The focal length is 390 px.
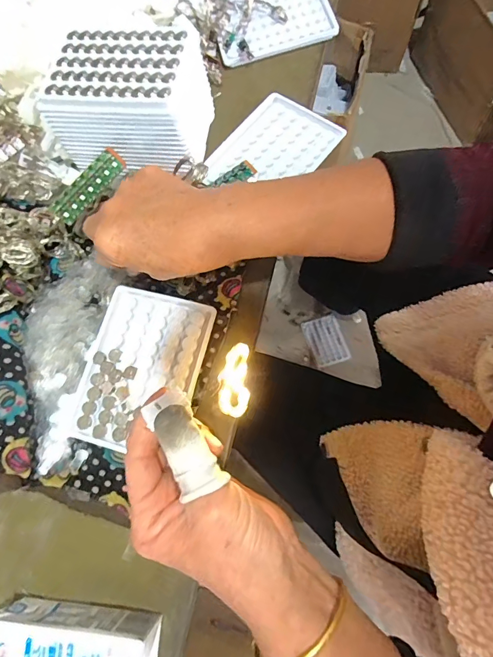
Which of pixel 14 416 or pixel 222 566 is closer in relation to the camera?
pixel 222 566

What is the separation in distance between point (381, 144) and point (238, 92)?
3.418 feet

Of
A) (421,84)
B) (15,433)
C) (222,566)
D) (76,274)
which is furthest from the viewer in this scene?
(421,84)

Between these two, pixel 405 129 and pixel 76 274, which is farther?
pixel 405 129

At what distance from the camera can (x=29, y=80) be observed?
14.71 inches

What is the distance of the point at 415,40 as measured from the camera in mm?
1143

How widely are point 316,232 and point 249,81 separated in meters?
0.262

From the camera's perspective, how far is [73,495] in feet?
1.050

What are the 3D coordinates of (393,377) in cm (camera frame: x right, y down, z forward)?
(18.7, 6.0, 50.9)

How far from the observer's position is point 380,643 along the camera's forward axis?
255 millimetres

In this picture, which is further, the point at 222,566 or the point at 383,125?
the point at 383,125

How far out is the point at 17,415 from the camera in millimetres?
311

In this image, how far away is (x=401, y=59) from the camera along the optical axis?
1.193 metres

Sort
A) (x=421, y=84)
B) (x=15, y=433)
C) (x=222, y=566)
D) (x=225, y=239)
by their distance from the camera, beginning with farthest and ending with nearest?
(x=421, y=84)
(x=15, y=433)
(x=225, y=239)
(x=222, y=566)

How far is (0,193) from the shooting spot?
0.358 meters

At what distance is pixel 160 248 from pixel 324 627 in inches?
9.32

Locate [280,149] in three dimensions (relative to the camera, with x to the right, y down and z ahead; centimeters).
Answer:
(3.4, -18.2, 38.1)

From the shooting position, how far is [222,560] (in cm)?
21.6

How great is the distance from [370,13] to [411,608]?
1340mm

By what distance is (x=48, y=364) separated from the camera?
343 mm

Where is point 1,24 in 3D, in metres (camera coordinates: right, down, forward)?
(-0.253, -0.314, 0.375)

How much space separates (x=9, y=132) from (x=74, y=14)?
0.491ft

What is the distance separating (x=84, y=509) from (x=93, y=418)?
69 millimetres
